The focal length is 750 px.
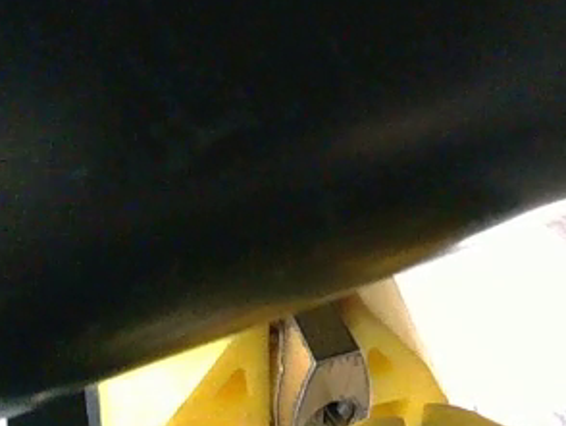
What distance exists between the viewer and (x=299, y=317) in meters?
0.113

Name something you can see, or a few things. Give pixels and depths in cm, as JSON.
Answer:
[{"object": "silver key", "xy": [320, 392], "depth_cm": 11.1}]

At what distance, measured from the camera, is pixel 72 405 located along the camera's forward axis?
182mm

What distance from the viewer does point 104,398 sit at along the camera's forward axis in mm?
127

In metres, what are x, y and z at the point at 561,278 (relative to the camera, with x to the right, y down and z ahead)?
(0.057, 0.014, 0.148)

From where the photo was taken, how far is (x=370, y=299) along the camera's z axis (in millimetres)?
123

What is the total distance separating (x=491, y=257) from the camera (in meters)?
0.202

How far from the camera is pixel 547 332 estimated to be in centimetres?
17.2

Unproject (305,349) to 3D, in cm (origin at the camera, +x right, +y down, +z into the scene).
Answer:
(0.3, 1.9, 10.9)

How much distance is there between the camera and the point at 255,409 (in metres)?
0.121

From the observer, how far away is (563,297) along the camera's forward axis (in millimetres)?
151

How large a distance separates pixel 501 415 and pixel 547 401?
77 mm
